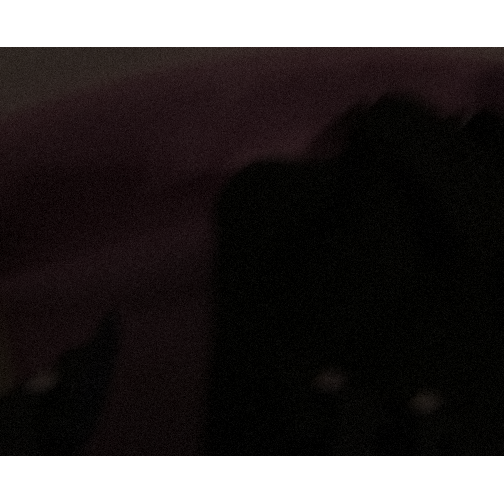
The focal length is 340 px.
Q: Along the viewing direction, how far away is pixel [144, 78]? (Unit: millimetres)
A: 194 mm
